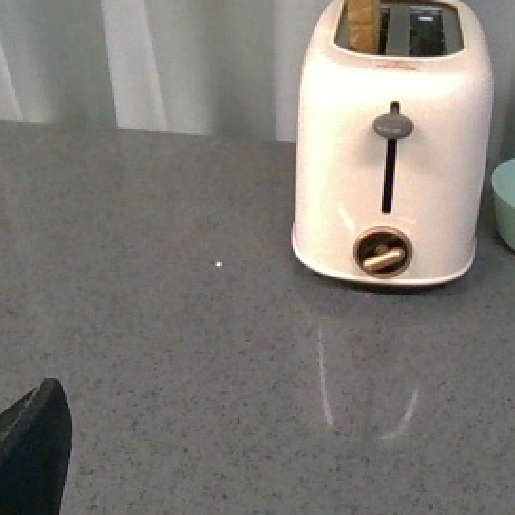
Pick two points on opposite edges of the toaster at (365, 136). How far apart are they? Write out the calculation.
True span ≈ 12.1 cm
Endpoints: (297, 131), (484, 146)
Span in pixels = √((484 − 297)² + (146 − 131)²) = 188 px
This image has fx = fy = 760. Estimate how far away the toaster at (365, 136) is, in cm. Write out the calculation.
Distance = focal length × true span / span in pixels = 760 × 12.1 / 188 = 48.9 cm
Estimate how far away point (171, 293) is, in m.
0.55
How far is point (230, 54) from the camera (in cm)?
76.0
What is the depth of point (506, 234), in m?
0.59
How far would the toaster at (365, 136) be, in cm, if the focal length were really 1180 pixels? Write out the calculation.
Distance = focal length × true span / span in pixels = 1180 × 12.1 / 188 = 75.9 cm
